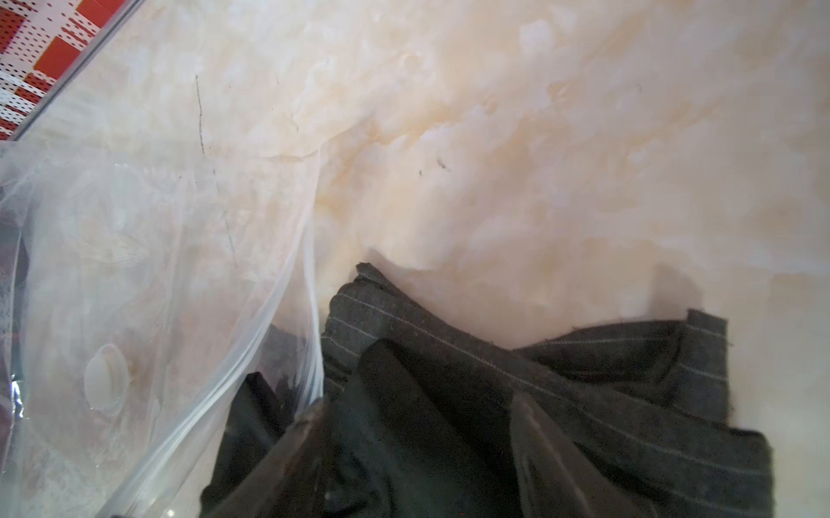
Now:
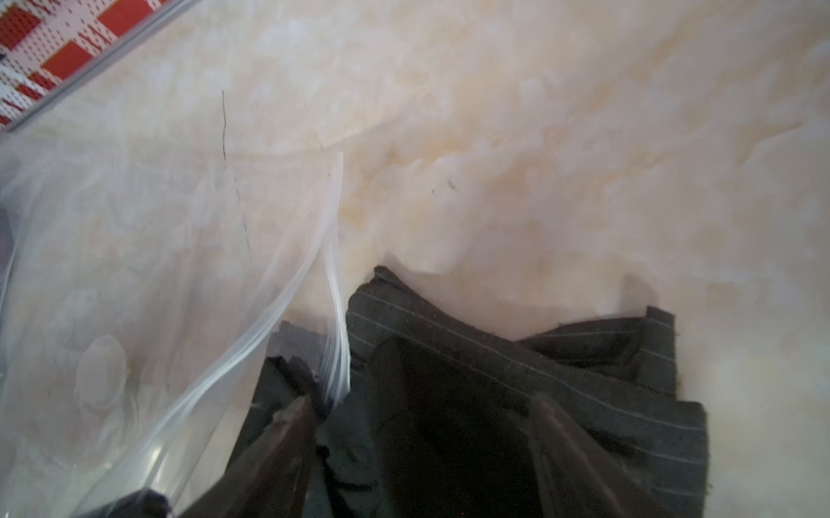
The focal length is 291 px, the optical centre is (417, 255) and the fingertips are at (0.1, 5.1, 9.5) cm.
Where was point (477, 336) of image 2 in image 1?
[472, 346]
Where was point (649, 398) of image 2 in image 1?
[691, 431]
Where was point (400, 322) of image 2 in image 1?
[384, 329]
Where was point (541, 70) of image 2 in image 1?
[548, 9]
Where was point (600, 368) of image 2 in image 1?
[625, 386]
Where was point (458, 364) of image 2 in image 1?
[452, 380]
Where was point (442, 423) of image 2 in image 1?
[441, 442]
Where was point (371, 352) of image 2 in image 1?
[356, 362]
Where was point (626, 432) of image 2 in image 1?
[658, 473]
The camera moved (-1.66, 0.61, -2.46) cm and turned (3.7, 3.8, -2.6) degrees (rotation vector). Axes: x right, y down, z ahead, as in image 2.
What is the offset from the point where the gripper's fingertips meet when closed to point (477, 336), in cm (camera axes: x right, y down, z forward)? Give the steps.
Same point in image 1: (472, 346)
Lens distortion: small
Without the rotation = (472, 346) rotated by (-3.7, -3.8, 2.6) degrees = (449, 368)
Shift in y = 368 - 336 = 32 px
Pixels from centre = 368 - 255 = 113 px
Depth = (focal length * move down - pixels from centre * move ahead) / shift = (291 * 0.61 - 113 * (-2.46)) / 32 = (177.51 - (-277.98)) / 32 = 455.49 / 32 = 14.2 cm
Right of the camera: about 2.9 cm
Down from the camera: about 3.7 cm
From the fingertips = (right, down, depth) - fingertips = (2.9, 3.7, 14.2) - (0.1, 5.1, 9.5) = (2.8, -1.4, 4.7) cm
Between the fingers? no
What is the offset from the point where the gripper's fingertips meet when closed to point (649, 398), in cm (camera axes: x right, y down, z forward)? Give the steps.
Same point in image 1: (691, 431)
Lens distortion: small
Without the rotation = (691, 431) rotated by (-3.7, -3.8, 2.6) degrees = (659, 458)
Shift in y = 458 - 398 = 60 px
Pixels from centre = 458 - 255 = 203 px
Depth = (focal length * move down - pixels from centre * move ahead) / shift = (291 * 0.61 - 203 * (-2.46)) / 60 = (177.51 - (-499.38)) / 60 = 676.89 / 60 = 11.3 cm
Right of the camera: about 9.0 cm
Down from the camera: about 5.2 cm
From the fingertips = (right, down, depth) - fingertips = (9.0, 5.2, 11.3) - (0.1, 5.1, 9.5) = (8.9, 0.1, 1.8) cm
Between the fingers? no
